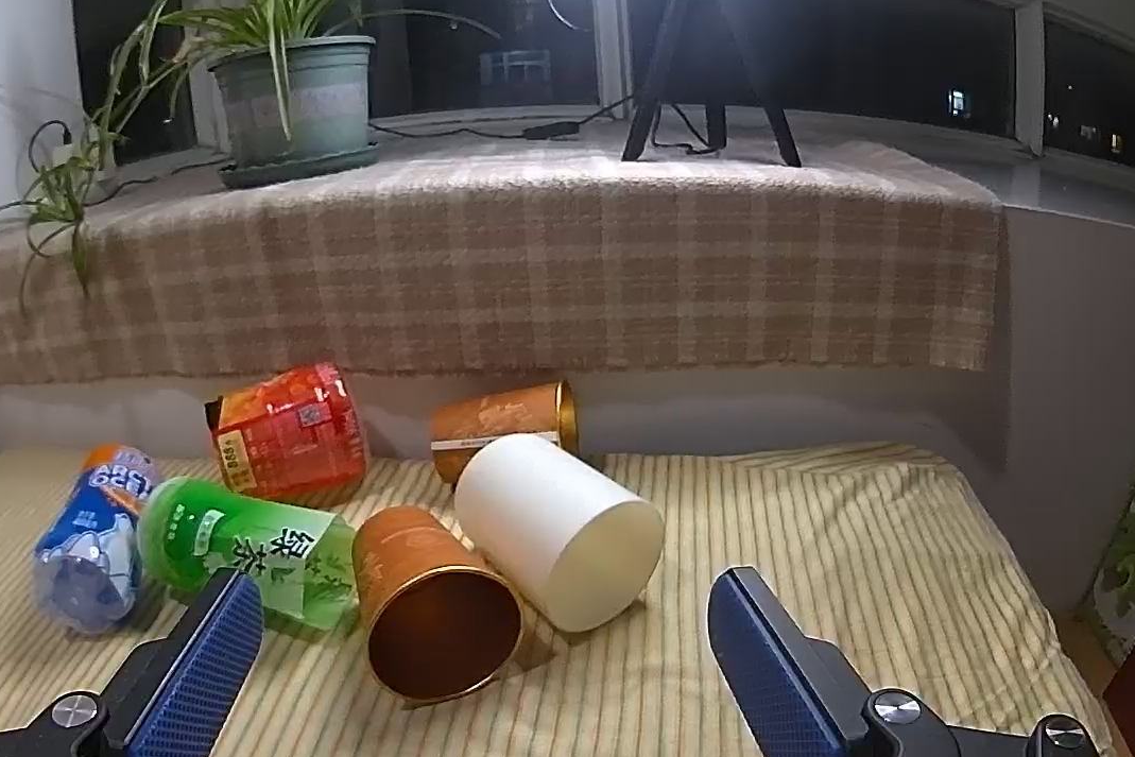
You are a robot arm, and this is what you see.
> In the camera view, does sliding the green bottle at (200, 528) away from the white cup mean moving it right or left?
left
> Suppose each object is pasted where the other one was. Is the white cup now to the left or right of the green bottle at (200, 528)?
left
